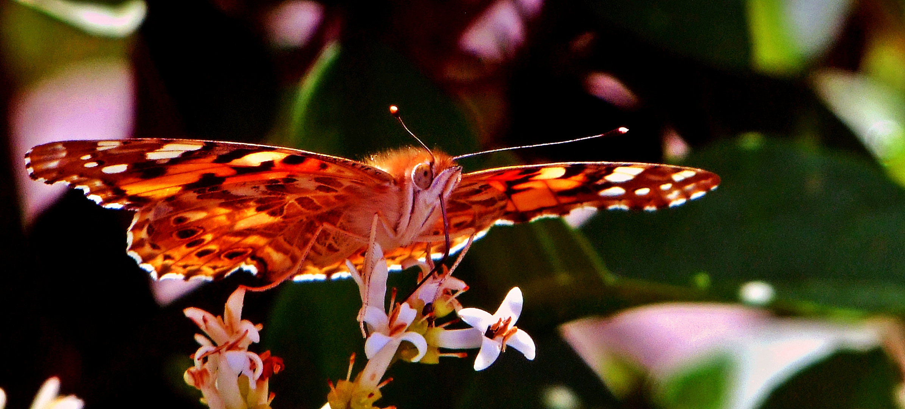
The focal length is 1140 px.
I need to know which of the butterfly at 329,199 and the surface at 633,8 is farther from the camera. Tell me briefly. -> Farther: the surface at 633,8
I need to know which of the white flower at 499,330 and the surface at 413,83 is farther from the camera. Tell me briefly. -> Farther: the surface at 413,83
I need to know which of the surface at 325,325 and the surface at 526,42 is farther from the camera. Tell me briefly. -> Farther: the surface at 526,42
